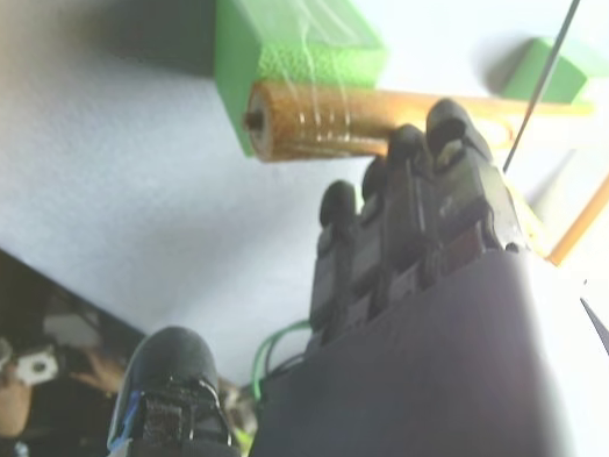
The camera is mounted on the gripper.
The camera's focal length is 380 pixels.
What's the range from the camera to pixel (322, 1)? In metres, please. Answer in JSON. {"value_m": 0.181}
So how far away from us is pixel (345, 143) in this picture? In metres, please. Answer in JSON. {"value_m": 0.162}
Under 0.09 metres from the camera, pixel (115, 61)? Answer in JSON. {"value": false}
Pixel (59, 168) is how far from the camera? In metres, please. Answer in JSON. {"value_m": 0.228}
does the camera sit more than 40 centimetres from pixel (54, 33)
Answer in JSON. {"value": false}
